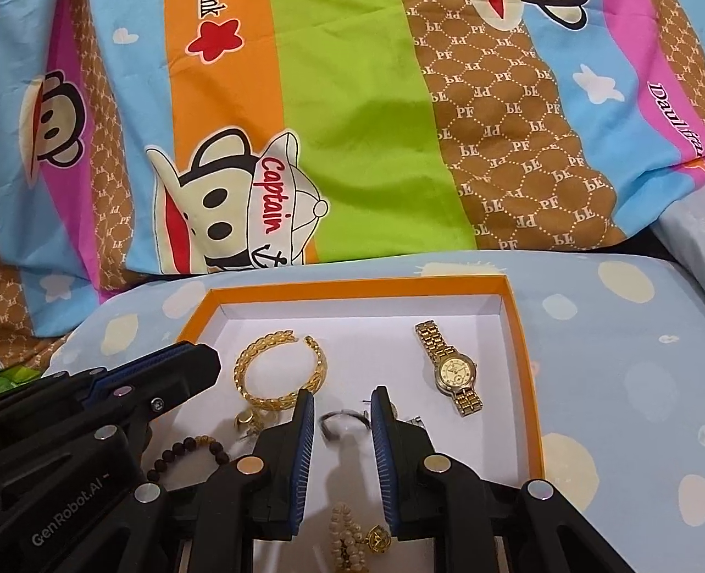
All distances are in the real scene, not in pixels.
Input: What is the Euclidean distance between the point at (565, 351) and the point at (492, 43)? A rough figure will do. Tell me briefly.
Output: It comes to 0.32 m.
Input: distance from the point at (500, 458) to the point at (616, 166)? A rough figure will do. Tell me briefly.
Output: It's about 0.27 m.
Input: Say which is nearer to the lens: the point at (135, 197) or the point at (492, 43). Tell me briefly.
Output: That would be the point at (492, 43).
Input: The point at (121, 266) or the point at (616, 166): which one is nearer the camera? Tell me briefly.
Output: Should be the point at (616, 166).
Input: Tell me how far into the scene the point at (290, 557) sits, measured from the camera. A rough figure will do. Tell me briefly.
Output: It's about 0.11 m away.
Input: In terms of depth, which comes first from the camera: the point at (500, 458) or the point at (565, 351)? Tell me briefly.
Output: The point at (500, 458) is closer.
